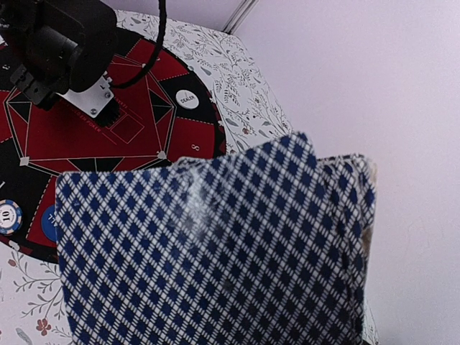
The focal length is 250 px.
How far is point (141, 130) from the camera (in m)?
0.359
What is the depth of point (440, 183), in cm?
34.6
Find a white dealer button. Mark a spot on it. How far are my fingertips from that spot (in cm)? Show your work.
Where the fingertips would meet: at (234, 296), depth ≈ 9.3 cm
White dealer button: at (188, 99), depth ≈ 44.7 cm
Ahead = object depth − fingertip depth = 44.7 − 9.3 = 35.4 cm
Right of the fingertips ≈ -8.2 cm
Down from the fingertips ≈ -18.8 cm
Straight-line distance = √(ahead² + right² + down²) = √(35.4² + (-8.2)² + (-18.8)²) = 40.9 cm
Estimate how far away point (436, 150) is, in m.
0.350
